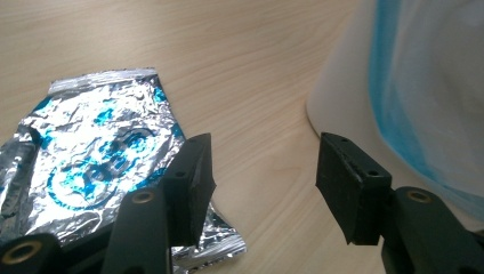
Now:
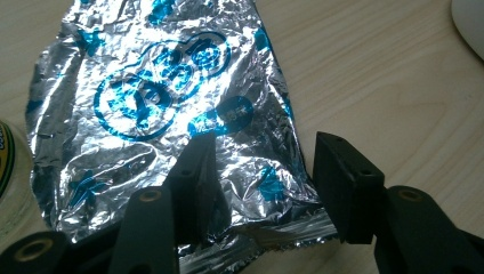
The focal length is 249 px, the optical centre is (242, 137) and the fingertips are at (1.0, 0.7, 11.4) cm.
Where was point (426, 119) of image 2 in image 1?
[289, 178]
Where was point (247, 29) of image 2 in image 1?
[166, 125]
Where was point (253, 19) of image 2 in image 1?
[170, 119]
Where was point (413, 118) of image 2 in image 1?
[281, 177]
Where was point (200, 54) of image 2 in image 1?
[134, 142]
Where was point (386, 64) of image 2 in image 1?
[267, 141]
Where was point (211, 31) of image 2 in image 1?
[141, 127]
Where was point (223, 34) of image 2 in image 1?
[150, 129]
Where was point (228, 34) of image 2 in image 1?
[154, 129]
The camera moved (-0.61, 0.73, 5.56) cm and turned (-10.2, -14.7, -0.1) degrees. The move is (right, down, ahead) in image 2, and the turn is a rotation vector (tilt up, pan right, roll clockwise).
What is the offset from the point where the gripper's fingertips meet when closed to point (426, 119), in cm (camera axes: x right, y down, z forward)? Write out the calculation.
In image 1: (289, 178)
Lens distortion: small
Without the rotation = (289, 178) rotated by (10.2, 14.7, 0.1) degrees = (359, 135)
Shift in x = 359 − 426 = -67 px
Pixels from centre = 359 − 242 = 117 px
Depth = (focal length × move right − pixels from centre × move ahead) / shift = (249 × (-0.61) − 117 × 5.56) / (-67) = (-151.89 − 650.52) / (-67) = -802.41 / (-67) = 12.0 cm
Right of the camera = (x − centre x) × depth / focal length = (426 − 242) × 12.0 / 249 = 8.9 cm
Down from the camera = (y − centre y) × depth / focal length = (119 − 137) × 12.0 / 249 = -0.9 cm
Offset = (right, down, depth) − fingertips = (8.9, -0.9, 12.0) − (1.0, 0.7, 11.4) = (7.9, -1.6, 0.6) cm
Would closing now pinch that exact spot? no
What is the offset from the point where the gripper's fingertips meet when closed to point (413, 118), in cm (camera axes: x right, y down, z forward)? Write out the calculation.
In image 1: (281, 177)
Lens distortion: small
Without the rotation = (281, 177) rotated by (10.2, 14.7, 0.1) degrees = (350, 134)
Shift in x = 350 − 413 = -63 px
Pixels from centre = 350 − 242 = 108 px
Depth = (focal length × move right − pixels from centre × move ahead) / shift = (249 × (-0.61) − 108 × 5.56) / (-63) = (-151.89 − 600.48) / (-63) = -752.37 / (-63) = 11.9 cm
Right of the camera = (x − centre x) × depth / focal length = (413 − 242) × 11.9 / 249 = 8.2 cm
Down from the camera = (y − centre y) × depth / focal length = (118 − 137) × 11.9 / 249 = -0.9 cm
Offset = (right, down, depth) − fingertips = (8.2, -0.9, 11.9) − (1.0, 0.7, 11.4) = (7.2, -1.6, 0.5) cm
Would closing now pinch that exact spot? no
